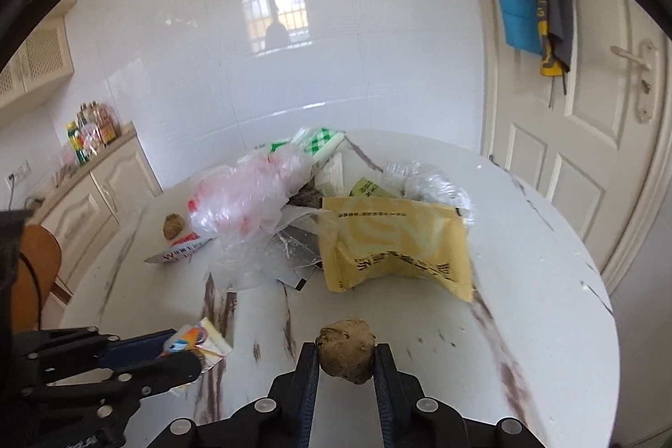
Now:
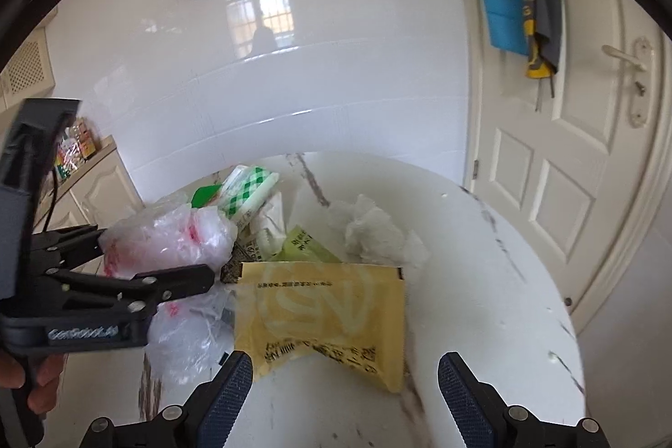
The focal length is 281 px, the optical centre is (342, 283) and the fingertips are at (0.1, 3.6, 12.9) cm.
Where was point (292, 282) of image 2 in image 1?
[371, 212]
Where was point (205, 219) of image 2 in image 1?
[286, 155]
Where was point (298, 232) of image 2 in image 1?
[364, 183]
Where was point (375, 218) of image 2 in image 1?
[429, 175]
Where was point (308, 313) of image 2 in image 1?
[388, 236]
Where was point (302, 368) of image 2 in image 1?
[379, 286]
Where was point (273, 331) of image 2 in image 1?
[356, 251]
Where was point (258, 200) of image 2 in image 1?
[325, 155]
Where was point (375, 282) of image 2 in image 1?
[440, 216]
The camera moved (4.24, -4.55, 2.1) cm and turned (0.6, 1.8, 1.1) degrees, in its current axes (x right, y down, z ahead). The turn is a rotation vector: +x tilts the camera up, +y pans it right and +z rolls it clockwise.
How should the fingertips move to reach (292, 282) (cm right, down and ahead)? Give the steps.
In image 1: (371, 212)
Lens distortion: small
Corrected for the turn = (371, 212) rotated by (-0.6, -1.8, -1.1) degrees = (361, 215)
Disparity in x = 361 − 292 = 69 px
Pixels from centre = 361 − 342 = 19 px
Depth = (focal length × move right − pixels from centre × move ahead) ÷ disparity = (281 × 4.24 − 19 × 2.1) ÷ 69 = (1191.44 − 39.9) ÷ 69 = 1151.54 ÷ 69 = 16.7 cm
Right of the camera = (x − centre x) × depth ÷ focal length = (292 − 342) × 16.7 ÷ 281 = -3.0 cm
Down from the camera = (y − centre y) × depth ÷ focal length = (282 − 283) × 16.7 ÷ 281 = -0.1 cm
From the fingertips = (right, down, depth) − fingertips = (-3.0, -0.1, 16.7) − (0.1, 3.6, 12.9) = (-3.1, -3.7, 3.8) cm
Between the fingers? no
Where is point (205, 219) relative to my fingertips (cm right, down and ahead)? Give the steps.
In image 1: (286, 155)
Lens distortion: too large to triangulate
Depth by eye ≈ 16.2 cm
Right of the camera ≈ -8.8 cm
Down from the camera ≈ -4.2 cm
From the fingertips = (right, down, depth) − fingertips = (-8.8, -4.2, 16.2) − (0.1, 3.6, 12.9) = (-8.9, -7.8, 3.3) cm
Between the fingers? no
